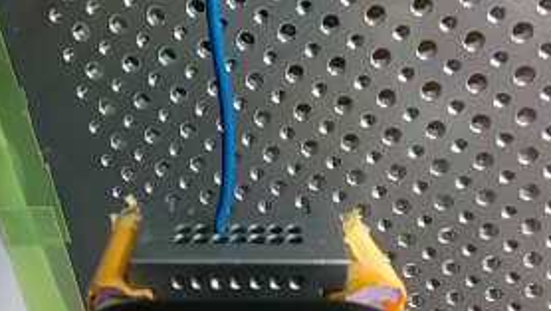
Is the distance from the camera to the perforated table at column 446, row 100 greater than the distance to the dark connector at column 240, row 268? True or false?
Answer: true
What distance is there between pixel column 318, row 54 and the perforated table at column 446, row 100?
Answer: 64 mm
what is distance of pixel column 133, row 84 to the camera
Answer: 299 mm
the depth at pixel column 110, row 84?
Answer: 300 mm
What's the camera's distance to pixel column 341, row 44?
Answer: 282 mm
Estimate depth: pixel column 439, row 155.
Answer: 301 mm
So how far is pixel column 538, row 236 from the dark connector at column 240, row 268?
Answer: 248 mm
